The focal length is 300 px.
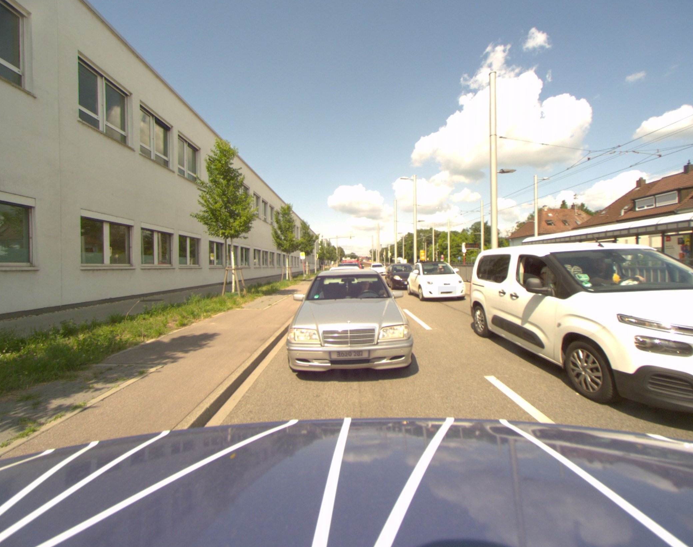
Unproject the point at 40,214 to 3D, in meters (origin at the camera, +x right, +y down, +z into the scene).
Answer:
(-8.41, -1.62, 8.34)

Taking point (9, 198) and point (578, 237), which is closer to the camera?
point (9, 198)

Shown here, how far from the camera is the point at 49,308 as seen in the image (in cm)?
862

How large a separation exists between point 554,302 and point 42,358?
725 cm

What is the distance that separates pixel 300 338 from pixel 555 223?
60116mm

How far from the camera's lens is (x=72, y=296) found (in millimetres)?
9341

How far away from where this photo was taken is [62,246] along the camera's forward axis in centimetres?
899

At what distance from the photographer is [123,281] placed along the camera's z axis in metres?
11.5

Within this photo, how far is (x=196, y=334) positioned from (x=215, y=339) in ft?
2.11

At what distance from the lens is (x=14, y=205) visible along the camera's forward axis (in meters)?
7.70

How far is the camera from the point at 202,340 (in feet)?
20.8

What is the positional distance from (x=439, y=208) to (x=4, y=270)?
83.6ft

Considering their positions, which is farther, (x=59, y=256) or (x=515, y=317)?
(x=59, y=256)

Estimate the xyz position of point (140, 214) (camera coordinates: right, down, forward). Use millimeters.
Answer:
(-8387, -2402, 12361)

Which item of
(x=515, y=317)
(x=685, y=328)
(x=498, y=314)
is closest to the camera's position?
(x=685, y=328)

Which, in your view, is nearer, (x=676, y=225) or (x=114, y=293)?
(x=114, y=293)

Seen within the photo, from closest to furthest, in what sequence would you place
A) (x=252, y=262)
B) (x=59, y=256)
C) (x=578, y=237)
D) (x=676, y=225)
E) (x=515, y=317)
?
1. (x=515, y=317)
2. (x=59, y=256)
3. (x=676, y=225)
4. (x=578, y=237)
5. (x=252, y=262)

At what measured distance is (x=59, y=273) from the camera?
8.93 meters

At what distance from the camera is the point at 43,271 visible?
845cm

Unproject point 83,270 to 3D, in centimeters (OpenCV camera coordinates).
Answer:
(-853, -10, 985)

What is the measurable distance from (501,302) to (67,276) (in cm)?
1172

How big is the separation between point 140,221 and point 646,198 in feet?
151

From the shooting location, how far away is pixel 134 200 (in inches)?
471
